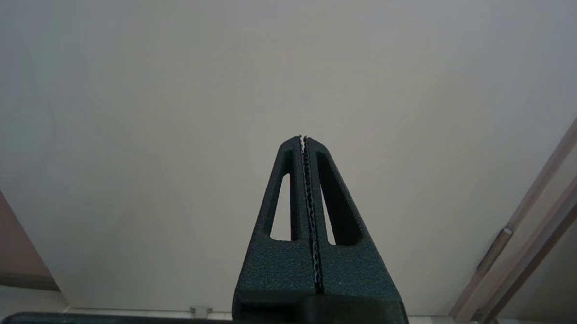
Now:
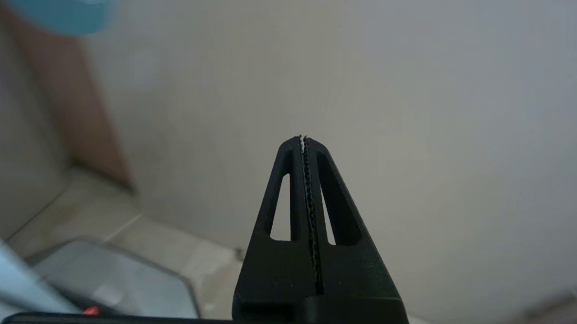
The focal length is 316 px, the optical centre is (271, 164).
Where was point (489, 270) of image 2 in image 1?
[431, 237]
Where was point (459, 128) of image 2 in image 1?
[353, 97]
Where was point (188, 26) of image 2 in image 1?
[76, 59]
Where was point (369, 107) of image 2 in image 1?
[271, 98]
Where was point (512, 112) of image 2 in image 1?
[387, 70]
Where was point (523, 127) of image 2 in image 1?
[401, 81]
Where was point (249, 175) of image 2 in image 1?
[178, 211]
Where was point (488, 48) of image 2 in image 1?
[348, 17]
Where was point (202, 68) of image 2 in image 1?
[100, 101]
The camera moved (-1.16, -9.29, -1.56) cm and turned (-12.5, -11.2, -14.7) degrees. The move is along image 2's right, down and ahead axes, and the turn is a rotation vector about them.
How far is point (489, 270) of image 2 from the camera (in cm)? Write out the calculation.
Match in image 1: (431, 237)
Lens distortion: small
Without the rotation = (431, 237) rotated by (12.5, 11.2, 14.7) degrees = (490, 221)
Disparity in y = 221 - 270 = -49 px
Pixels from centre = 221 - 164 = 57 px
Depth = (focal length * move down - pixels from centre * move ahead) / disparity = (316 * (-9.29) - 57 * (-1.56)) / (-49) = (-2935.64 - (-88.92)) / (-49) = -2846.72 / (-49) = 58.1 cm
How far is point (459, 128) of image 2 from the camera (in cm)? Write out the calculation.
Match in image 1: (353, 97)
Lens distortion: small
Without the rotation = (353, 97) rotated by (12.5, 11.2, 14.7) degrees = (458, 48)
Disparity in y = 48 - 128 = -80 px
Pixels from centre = 48 - 164 = -116 px
Depth = (focal length * move down - pixels from centre * move ahead) / disparity = (316 * (-9.29) - (-116) * (-1.56)) / (-80) = (-2935.64 - 180.96) / (-80) = -3116.6 / (-80) = 39.0 cm
